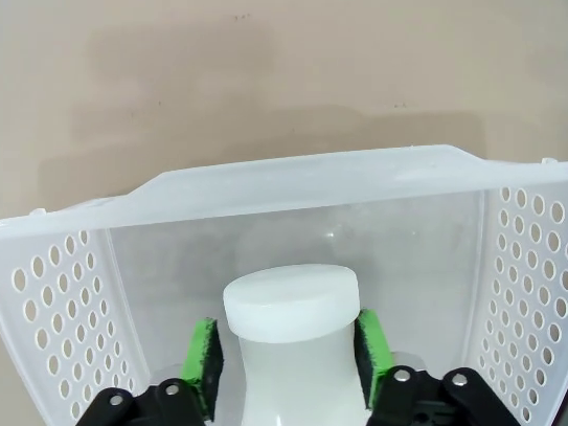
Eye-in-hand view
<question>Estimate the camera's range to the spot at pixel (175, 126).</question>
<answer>15 cm</answer>
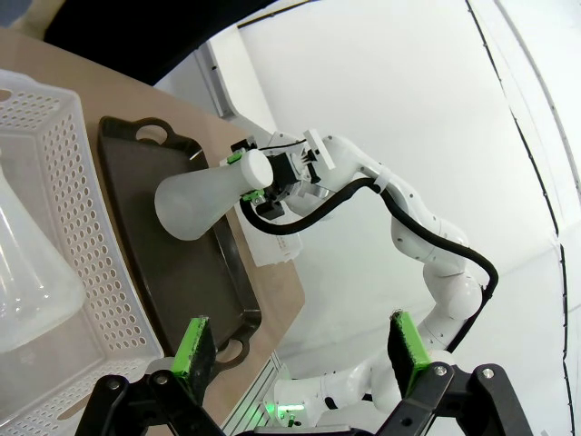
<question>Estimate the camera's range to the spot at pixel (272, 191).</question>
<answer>52 cm</answer>
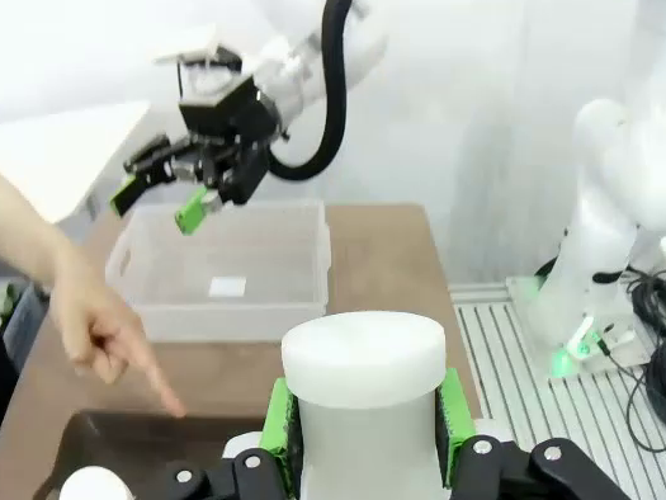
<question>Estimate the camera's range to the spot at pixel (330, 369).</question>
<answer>12 cm</answer>
